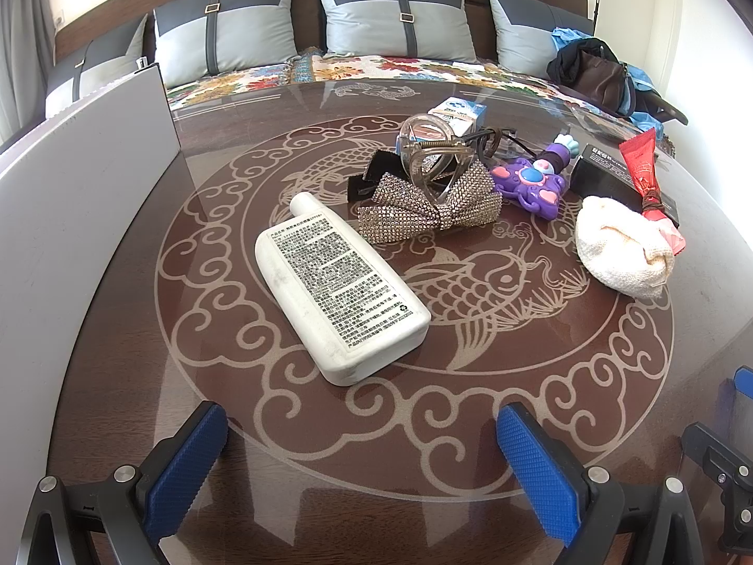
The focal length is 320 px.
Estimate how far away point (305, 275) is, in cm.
13.4
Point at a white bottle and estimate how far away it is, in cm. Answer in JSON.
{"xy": [338, 285], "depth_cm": 13.1}
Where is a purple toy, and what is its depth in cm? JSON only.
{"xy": [529, 183], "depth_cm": 18.0}
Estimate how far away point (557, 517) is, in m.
0.058
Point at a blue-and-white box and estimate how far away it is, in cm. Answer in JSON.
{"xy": [459, 112], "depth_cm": 24.4}
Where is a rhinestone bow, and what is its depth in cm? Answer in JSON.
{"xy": [427, 206], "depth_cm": 15.5}
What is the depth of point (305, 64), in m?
0.759
